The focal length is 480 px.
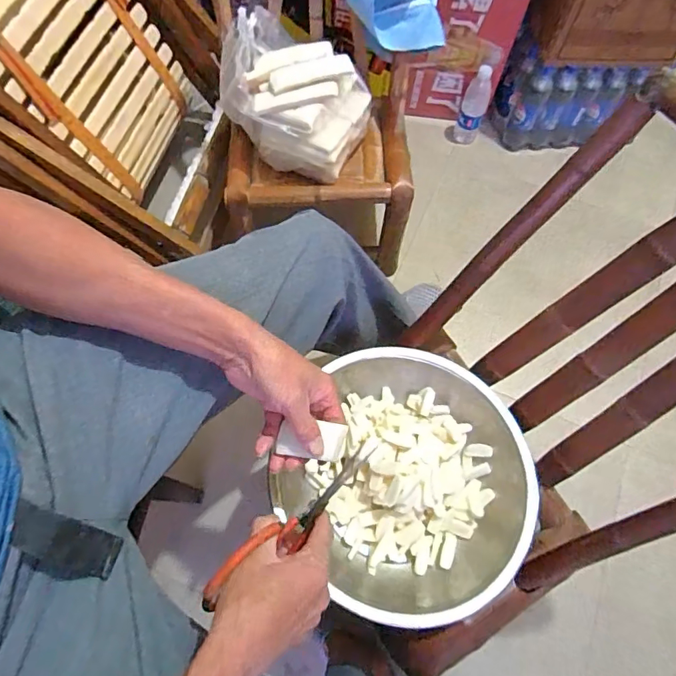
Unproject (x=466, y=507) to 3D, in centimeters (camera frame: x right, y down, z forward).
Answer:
(17.6, 23.2, 66.2)

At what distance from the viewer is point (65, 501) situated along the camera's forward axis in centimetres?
40.4

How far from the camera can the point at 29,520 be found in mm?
349

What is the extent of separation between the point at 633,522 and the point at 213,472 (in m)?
0.748

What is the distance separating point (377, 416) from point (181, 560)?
48.7cm

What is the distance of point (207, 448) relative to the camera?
40.08 inches

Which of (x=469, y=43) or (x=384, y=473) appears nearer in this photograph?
(x=384, y=473)

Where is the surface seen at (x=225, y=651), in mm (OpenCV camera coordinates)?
(-82, 227, 351)

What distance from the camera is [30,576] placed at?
36.9 cm

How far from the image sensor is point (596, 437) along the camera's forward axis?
1.995 ft

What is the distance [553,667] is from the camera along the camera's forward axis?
87.8 cm

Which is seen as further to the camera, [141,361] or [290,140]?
[290,140]

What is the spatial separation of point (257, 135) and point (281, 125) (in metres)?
0.083

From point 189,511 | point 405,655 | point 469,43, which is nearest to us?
point 405,655

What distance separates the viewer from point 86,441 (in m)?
0.434

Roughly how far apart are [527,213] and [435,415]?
303 mm

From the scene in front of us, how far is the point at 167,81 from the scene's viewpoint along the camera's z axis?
1076 mm

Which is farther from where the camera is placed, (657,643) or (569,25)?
(569,25)

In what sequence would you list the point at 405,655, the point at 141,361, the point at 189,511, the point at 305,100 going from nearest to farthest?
the point at 141,361 < the point at 405,655 < the point at 305,100 < the point at 189,511

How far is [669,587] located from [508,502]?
1.726ft

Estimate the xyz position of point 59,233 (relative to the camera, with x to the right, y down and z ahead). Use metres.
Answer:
(-0.232, -0.088, 0.403)

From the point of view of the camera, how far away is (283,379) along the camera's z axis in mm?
449

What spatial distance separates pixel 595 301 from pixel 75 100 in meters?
0.981
